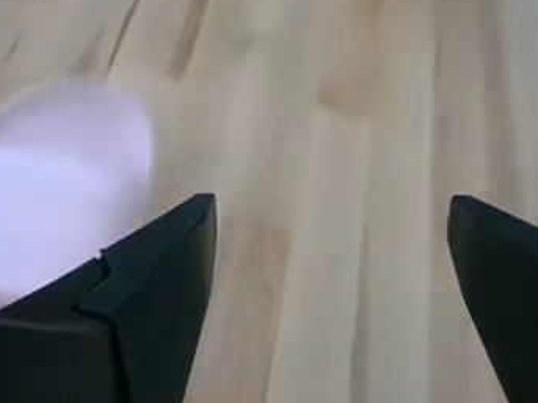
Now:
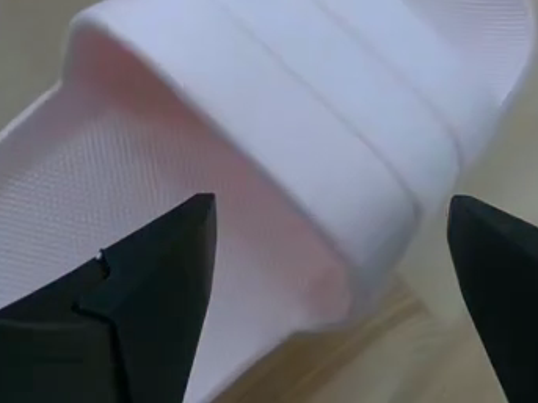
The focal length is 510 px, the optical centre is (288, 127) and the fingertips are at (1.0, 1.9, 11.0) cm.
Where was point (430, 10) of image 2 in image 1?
[84, 135]
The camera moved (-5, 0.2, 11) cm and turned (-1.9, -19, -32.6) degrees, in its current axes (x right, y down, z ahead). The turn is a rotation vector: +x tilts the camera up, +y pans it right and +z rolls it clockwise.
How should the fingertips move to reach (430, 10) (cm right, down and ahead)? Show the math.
Same point in image 1: (84, 135)
Lens distortion: small
With the camera's turn undone = (84, 135) rotated by (1.9, 19, 32.6) degrees = (284, 60)
Disparity in x = 284 - 430 = -146 px
Pixels from centre = 284 - 288 = -4 px
Depth = (focal length × move right - pixels from centre × move ahead) / disparity = (510 × (-5) - (-4) × 11) / (-146) = (-2550 - (-44)) / (-146) = -2506 / (-146) = 17.2 cm
Right of the camera = (x - centre x) × depth / focal length = (430 - 288) × 17.2 / 510 = 4.8 cm
Down from the camera = (y - centre y) × depth / focal length = (10 - 127) × 17.2 / 510 = -3.9 cm
Offset = (right, down, depth) - fingertips = (4.8, -3.9, 17.2) - (1.0, 1.9, 11.0) = (3.8, -5.8, 6.2) cm
Would closing now pinch that exact spot? no
